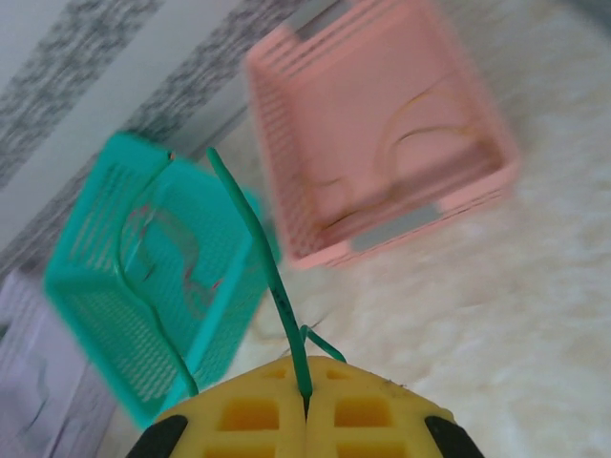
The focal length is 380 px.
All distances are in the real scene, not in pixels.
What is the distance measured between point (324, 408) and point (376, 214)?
0.350 meters

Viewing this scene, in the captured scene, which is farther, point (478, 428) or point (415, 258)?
point (415, 258)

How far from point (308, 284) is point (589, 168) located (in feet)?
0.944

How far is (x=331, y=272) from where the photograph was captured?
420mm

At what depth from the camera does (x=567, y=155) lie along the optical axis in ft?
1.066

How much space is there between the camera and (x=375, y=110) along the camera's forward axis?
0.438 metres

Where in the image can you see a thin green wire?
(272, 277)

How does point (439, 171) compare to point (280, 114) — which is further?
point (280, 114)

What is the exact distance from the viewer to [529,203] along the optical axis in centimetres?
33.1

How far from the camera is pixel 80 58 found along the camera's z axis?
452 mm

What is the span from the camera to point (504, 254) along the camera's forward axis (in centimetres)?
33.2

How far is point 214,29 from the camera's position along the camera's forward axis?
48.0cm

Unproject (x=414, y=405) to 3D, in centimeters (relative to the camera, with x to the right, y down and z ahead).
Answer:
(1.9, 3.1, 6.6)

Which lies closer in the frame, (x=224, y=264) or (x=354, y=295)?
(x=354, y=295)

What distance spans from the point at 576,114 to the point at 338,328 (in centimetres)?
29.9

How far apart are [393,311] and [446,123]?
201mm

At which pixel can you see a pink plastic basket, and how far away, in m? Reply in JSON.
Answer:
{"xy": [278, 154], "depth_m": 0.425}

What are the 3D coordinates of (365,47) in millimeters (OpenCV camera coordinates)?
(75, -233, 468)

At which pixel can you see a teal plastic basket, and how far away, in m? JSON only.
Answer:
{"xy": [96, 316], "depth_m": 0.511}

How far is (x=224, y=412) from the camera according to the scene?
0.224 ft
